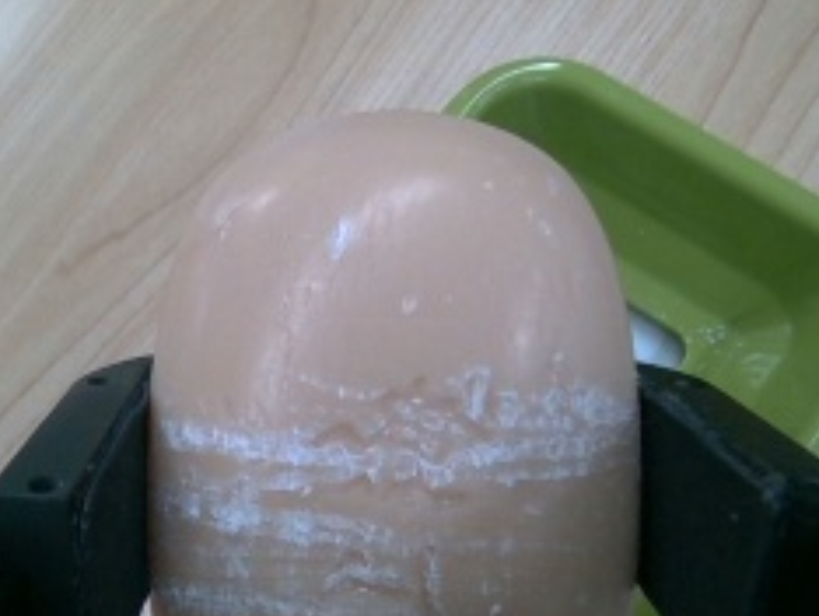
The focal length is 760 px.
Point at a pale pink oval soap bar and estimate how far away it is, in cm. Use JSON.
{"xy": [393, 470], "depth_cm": 7.2}
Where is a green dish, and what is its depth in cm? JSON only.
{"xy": [757, 271], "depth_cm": 15.5}
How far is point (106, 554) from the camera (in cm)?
7.3
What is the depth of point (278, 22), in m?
0.195
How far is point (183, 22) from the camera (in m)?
0.197
